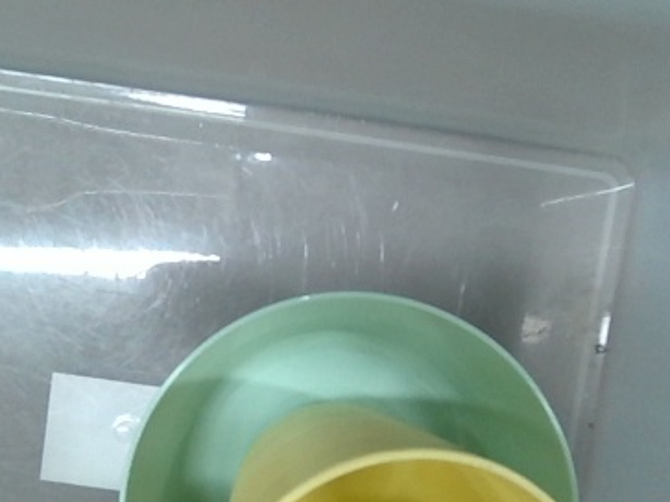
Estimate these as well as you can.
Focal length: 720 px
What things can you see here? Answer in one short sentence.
I can see a green bowl, a yellow cup, a white square and a scratched clear plastic surface.
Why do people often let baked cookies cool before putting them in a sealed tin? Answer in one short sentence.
Warm cookies give off steam that gets trapped in the tin and makes them soggy.
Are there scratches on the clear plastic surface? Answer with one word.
Yes
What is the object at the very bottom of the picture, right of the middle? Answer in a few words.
A yellow cup
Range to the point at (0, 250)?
The point at (0, 250) sits about 218 millimeters away.
